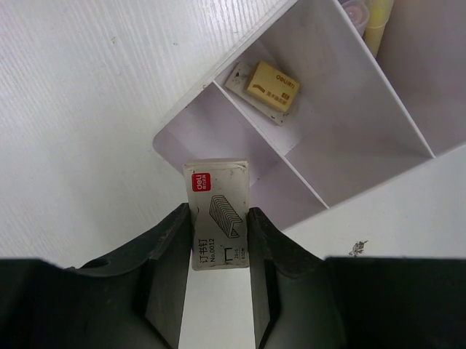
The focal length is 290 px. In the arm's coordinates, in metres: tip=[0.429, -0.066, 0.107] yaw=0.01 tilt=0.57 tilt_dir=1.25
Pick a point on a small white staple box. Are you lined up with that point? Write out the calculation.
Small white staple box: at (218, 211)
Spot straight below the gripper: (219, 211)
Offset right in the image ≈ -0.003 m
Offset up in the image ≈ 0.006 m
Image right, in the arm's axes = (cos(yaw), sin(yaw)) = (cos(0.01), sin(0.01)) = (1.000, 0.010)
Image up, in the arm's axes = (-sin(yaw), cos(yaw)) = (-0.010, 1.000)
Move = offset right · image right + offset up · image up = -0.003 · (1.000, 0.010) + 0.006 · (-0.010, 1.000) = (-0.003, 0.006) m
New position = tip + move = (0.429, -0.066) + (-0.003, 0.006) = (0.426, -0.060) m
Length of the move = √((-0.003)² + 0.006²) = 0.007 m
Lined up (within 0.02 m)? 0.007 < 0.02, so yes
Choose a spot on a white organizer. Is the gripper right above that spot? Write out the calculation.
White organizer: at (342, 109)
Spot straight below the gripper: (219, 211)
Offset right in the image ≈ 0.077 m
Offset up in the image ≈ 0.048 m
Image right, in the arm's axes = (cos(yaw), sin(yaw)) = (cos(0.01), sin(0.01)) = (1.000, 0.010)
Image up, in the arm's axes = (-sin(yaw), cos(yaw)) = (-0.010, 1.000)
Move = offset right · image right + offset up · image up = 0.077 · (1.000, 0.010) + 0.048 · (-0.010, 1.000) = (0.077, 0.049) m
New position = tip + move = (0.429, -0.066) + (0.077, 0.049) = (0.506, -0.017) m
Length of the move = √(0.077² + 0.049²) = 0.091 m
Lined up (within 0.02 m)? 0.091 ≥ 0.02, so no
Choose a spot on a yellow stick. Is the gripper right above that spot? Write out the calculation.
Yellow stick: at (375, 22)
Spot straight below the gripper: (219, 211)
Offset right in the image ≈ 0.078 m
Offset up in the image ≈ 0.091 m
Image right, in the arm's axes = (cos(yaw), sin(yaw)) = (cos(0.01), sin(0.01)) = (1.000, 0.010)
Image up, in the arm's axes = (-sin(yaw), cos(yaw)) = (-0.010, 1.000)
Move = offset right · image right + offset up · image up = 0.078 · (1.000, 0.010) + 0.091 · (-0.010, 1.000) = (0.077, 0.092) m
New position = tip + move = (0.429, -0.066) + (0.077, 0.092) = (0.506, 0.026) m
Length of the move = √(0.077² + 0.092²) = 0.120 m
Lined up (within 0.02 m)? 0.120 ≥ 0.02, so no
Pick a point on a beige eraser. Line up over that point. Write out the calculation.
Beige eraser: at (271, 89)
Spot straight below the gripper: (219, 211)
Offset right in the image ≈ 0.046 m
Offset up in the image ≈ 0.059 m
Image right, in the arm's axes = (cos(yaw), sin(yaw)) = (cos(0.01), sin(0.01)) = (1.000, 0.010)
Image up, in the arm's axes = (-sin(yaw), cos(yaw)) = (-0.010, 1.000)
Move = offset right · image right + offset up · image up = 0.046 · (1.000, 0.010) + 0.059 · (-0.010, 1.000) = (0.045, 0.059) m
New position = tip + move = (0.429, -0.066) + (0.045, 0.059) = (0.474, -0.007) m
Length of the move = √(0.045² + 0.059²) = 0.074 m
Lined up already (within 0.02 m)? 0.074 ≥ 0.02, so no
